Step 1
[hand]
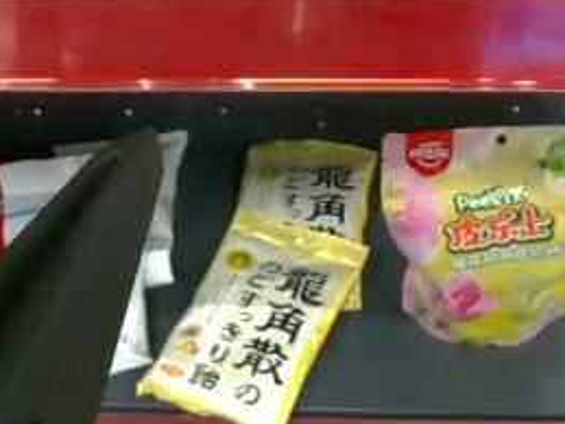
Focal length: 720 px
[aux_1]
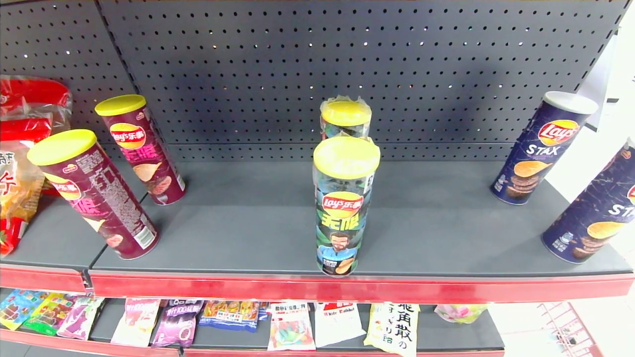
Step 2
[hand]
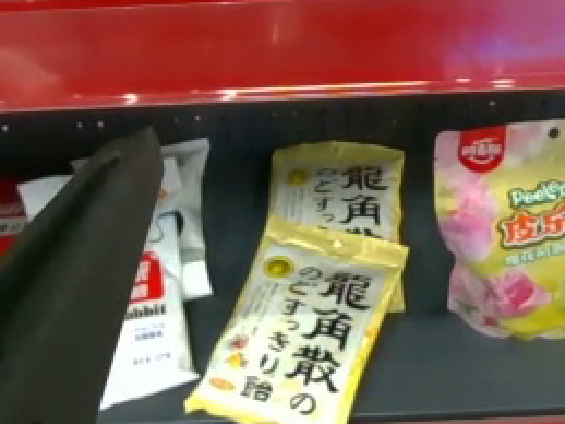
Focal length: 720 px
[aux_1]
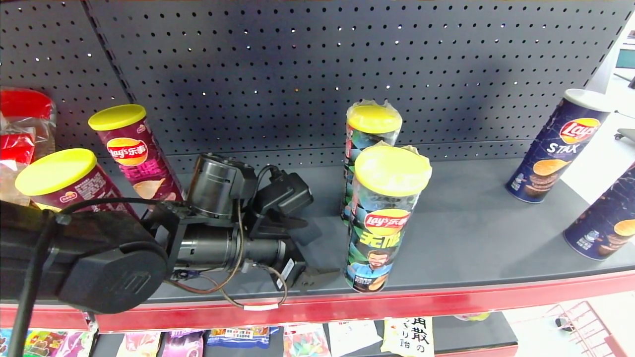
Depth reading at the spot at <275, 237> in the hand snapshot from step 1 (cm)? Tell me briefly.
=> About 66.3 centimeters from the camera.
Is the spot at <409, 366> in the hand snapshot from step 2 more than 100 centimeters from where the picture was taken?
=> no
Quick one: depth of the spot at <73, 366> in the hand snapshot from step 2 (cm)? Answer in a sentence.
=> It's 9.4 centimeters away.
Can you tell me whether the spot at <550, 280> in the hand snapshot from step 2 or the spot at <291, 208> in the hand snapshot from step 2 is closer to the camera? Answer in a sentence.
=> The spot at <550, 280> in the hand snapshot from step 2 is in front.
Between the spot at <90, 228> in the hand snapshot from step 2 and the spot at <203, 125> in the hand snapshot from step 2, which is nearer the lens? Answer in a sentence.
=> The spot at <90, 228> in the hand snapshot from step 2 sits closer.
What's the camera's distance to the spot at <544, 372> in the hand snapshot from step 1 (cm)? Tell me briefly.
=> About 58.4 centimeters from the camera.
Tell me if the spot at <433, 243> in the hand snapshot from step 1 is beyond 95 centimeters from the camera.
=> no
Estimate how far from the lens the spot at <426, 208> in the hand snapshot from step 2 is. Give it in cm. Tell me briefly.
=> About 68.1 centimeters.
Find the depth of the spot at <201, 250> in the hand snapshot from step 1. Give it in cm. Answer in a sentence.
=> The spot at <201, 250> in the hand snapshot from step 1 sits about 69.3 centimeters away.
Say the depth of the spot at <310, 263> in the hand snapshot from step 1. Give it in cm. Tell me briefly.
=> 64.7 centimeters or so.
